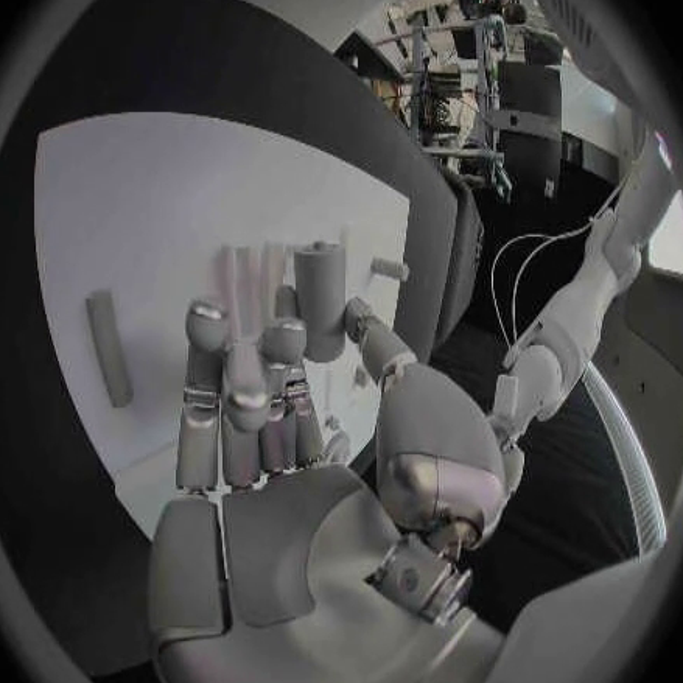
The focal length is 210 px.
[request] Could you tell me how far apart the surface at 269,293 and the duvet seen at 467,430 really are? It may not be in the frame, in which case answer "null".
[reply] null
